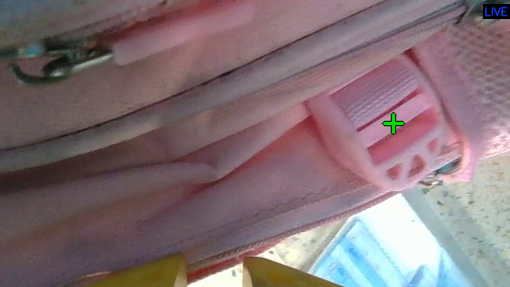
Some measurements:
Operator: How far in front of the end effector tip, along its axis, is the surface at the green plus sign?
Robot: 1.9 cm from the fingertips.
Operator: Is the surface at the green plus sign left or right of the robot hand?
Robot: Easy: right.
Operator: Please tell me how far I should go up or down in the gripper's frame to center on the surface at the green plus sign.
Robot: 3.3 cm up in the tool frame.
